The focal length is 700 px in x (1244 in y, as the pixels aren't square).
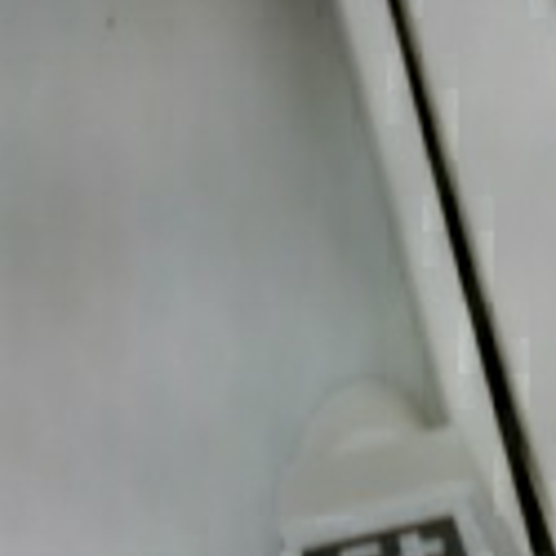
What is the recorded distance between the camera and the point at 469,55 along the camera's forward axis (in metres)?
0.108

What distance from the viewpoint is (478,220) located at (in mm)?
109

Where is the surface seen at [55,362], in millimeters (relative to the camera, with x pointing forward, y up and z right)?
(149, -10, -45)

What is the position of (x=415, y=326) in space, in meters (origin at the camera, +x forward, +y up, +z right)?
(0.137, -0.005, 0.027)

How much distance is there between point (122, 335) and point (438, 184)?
68mm

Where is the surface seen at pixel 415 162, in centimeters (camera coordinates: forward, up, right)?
(10.9, 1.0, 2.2)

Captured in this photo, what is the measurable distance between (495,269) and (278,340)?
0.158 feet

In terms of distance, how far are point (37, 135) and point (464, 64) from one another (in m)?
0.084

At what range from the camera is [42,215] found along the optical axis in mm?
146

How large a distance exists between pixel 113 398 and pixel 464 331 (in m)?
0.074

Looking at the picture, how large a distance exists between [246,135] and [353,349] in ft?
0.104

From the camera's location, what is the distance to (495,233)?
4.30 inches

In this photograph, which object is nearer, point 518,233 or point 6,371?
point 518,233

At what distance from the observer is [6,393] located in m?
0.150

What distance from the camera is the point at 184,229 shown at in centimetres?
14.2

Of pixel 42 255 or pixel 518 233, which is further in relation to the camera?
pixel 42 255

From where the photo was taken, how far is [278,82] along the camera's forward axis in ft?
0.450

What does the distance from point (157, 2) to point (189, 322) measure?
0.035 meters

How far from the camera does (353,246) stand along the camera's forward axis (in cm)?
13.8

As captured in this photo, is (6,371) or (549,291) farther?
(6,371)

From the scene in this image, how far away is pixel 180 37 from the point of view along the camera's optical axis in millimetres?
139
